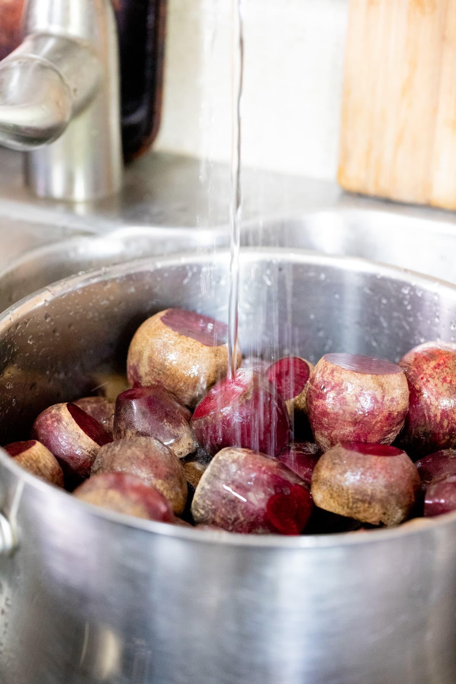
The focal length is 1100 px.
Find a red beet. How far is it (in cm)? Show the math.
Position in the image: (251, 495)
Edges: (198, 484), (312, 506)
Size in the image = √((312 - 198)² + (506 - 484)²) = 116 px
Real size ≈ 6.6 cm
Distance from the camera = focal length × real size / size in the image = 1100 × 6.6 / 116 = 62.6 cm
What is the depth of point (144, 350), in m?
0.79
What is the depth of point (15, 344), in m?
0.75
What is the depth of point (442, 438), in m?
0.73
